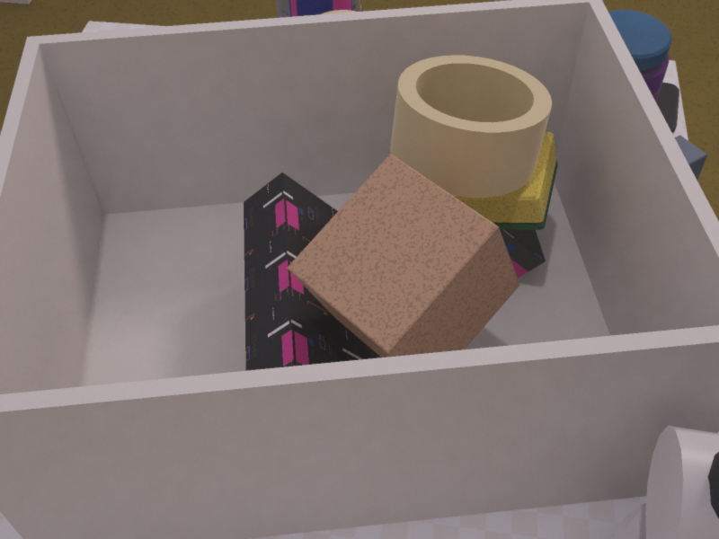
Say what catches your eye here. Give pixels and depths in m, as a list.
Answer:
- box [408,265]: 0.440 m

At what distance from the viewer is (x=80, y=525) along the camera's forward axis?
473 millimetres

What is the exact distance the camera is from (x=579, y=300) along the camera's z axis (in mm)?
621

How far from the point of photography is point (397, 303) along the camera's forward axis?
433mm

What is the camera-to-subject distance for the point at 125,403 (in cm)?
38.1

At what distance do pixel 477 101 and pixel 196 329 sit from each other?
261 millimetres

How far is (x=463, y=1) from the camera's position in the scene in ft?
6.98

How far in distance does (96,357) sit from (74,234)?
0.299ft

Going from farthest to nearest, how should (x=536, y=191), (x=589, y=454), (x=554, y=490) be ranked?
1. (x=536, y=191)
2. (x=554, y=490)
3. (x=589, y=454)

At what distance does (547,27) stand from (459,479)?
0.33m

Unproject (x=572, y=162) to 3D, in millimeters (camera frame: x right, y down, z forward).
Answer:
(167, -84, 648)

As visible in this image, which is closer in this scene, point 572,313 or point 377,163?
point 572,313

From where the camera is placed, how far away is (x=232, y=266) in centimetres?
65.0

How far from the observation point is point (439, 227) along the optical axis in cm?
44.3

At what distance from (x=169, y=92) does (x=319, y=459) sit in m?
0.30

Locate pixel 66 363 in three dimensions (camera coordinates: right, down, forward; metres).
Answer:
(-0.198, 0.064, 0.559)

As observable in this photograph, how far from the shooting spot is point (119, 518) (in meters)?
0.47

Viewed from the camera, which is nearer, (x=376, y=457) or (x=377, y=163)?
(x=376, y=457)
